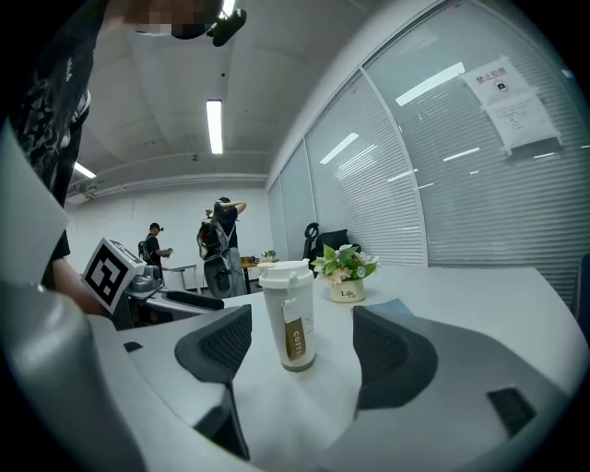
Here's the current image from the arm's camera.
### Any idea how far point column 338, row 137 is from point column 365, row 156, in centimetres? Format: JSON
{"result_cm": 43}

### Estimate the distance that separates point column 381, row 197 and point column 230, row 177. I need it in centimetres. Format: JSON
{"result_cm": 360}

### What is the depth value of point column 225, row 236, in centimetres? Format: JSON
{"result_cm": 139}

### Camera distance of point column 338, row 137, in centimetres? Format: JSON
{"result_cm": 117}

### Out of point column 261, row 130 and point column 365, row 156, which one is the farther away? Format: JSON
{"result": "point column 261, row 130"}

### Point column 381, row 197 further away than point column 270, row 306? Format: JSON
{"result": true}

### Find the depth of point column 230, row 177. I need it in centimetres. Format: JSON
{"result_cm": 328}

